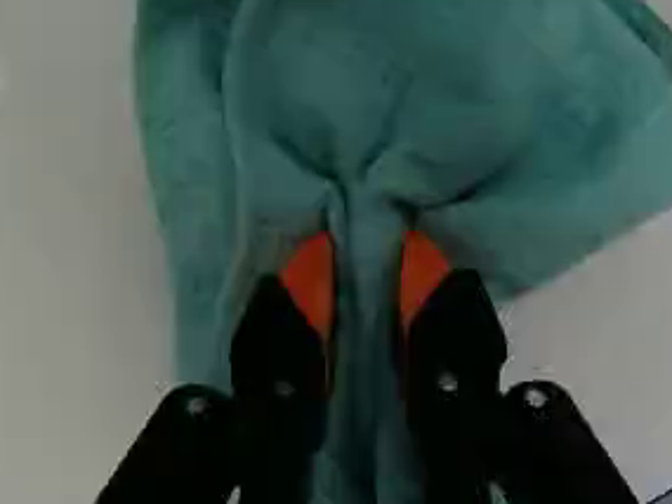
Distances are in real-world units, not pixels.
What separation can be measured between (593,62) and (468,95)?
4.2 cm

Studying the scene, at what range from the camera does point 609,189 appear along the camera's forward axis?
17.3 cm

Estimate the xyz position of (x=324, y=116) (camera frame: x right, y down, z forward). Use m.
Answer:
(-0.004, -0.042, 0.170)

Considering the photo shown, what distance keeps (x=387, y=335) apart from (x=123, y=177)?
12.3 cm

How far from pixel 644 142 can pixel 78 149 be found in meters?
0.200

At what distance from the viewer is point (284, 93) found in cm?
17.2

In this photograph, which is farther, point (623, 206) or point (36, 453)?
point (36, 453)

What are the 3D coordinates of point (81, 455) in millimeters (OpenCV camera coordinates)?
(-101, 79, 245)

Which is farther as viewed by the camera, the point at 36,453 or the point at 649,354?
the point at 36,453

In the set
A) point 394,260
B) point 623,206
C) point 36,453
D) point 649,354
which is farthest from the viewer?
point 36,453

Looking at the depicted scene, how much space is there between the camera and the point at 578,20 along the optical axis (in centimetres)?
16.2

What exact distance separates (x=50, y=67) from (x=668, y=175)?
8.67 inches

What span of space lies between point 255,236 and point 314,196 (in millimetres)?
22

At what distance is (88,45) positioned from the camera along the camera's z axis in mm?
203

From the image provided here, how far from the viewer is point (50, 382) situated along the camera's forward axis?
23.8cm

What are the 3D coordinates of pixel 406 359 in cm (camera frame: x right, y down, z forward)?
(1.7, 2.5, 13.8)

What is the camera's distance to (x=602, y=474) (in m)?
0.112

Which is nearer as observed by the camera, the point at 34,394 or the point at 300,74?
the point at 300,74

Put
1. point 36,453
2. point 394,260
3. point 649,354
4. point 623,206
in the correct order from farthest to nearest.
point 36,453
point 649,354
point 623,206
point 394,260

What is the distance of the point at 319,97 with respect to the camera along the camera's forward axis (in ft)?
0.558

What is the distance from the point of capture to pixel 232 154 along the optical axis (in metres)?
0.179

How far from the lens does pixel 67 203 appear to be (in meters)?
0.219

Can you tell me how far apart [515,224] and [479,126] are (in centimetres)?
3.3
